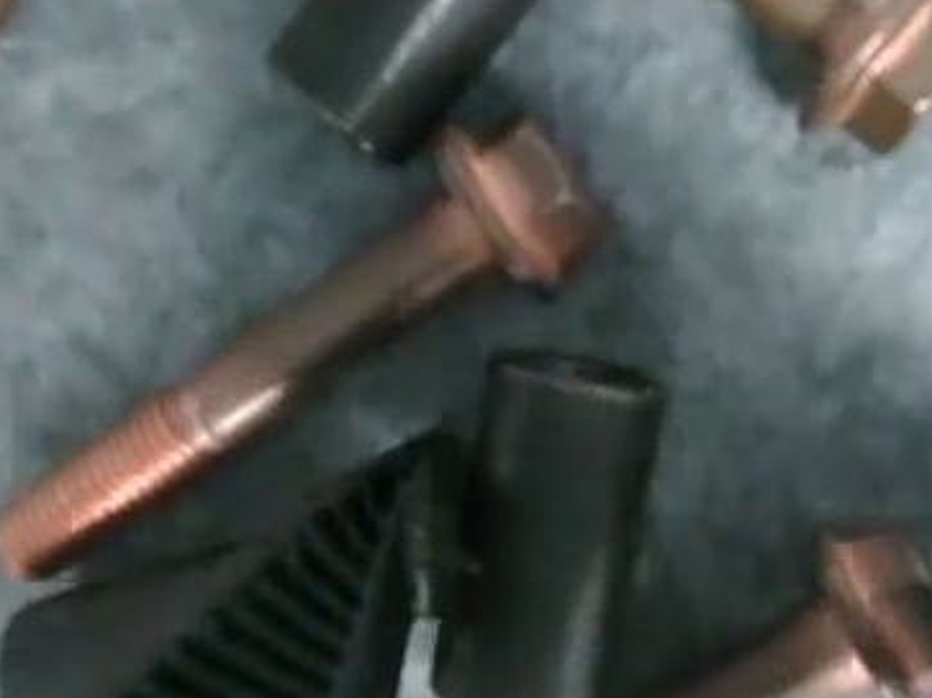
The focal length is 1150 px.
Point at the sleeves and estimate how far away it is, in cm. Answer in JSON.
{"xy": [537, 537], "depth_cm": 11.0}
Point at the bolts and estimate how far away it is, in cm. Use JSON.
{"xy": [278, 357], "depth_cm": 12.2}
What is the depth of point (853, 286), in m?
0.124
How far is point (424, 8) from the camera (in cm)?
11.3
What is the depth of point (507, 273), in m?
0.121
